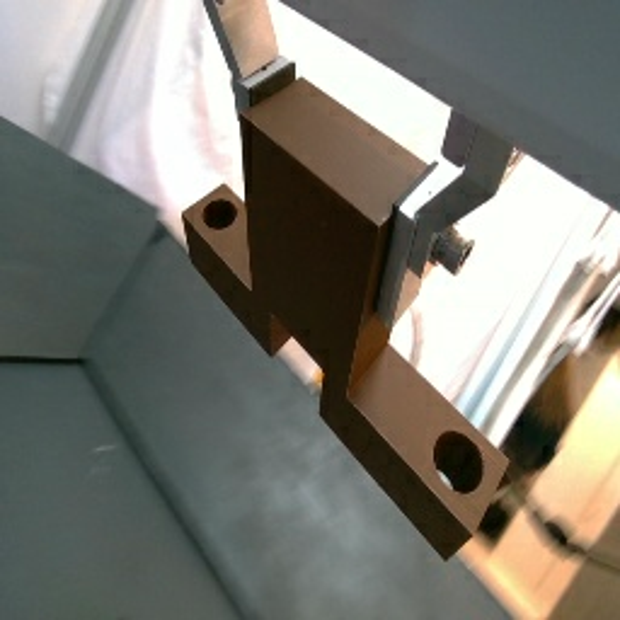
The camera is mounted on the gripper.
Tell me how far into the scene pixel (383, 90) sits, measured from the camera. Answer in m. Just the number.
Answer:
0.669
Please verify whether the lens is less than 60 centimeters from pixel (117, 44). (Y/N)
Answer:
N.
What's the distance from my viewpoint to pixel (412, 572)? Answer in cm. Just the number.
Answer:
41.6
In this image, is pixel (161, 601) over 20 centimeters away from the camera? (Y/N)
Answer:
Y.
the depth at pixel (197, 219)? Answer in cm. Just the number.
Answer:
24.4
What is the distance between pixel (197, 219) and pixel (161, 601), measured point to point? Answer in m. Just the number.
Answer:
0.260
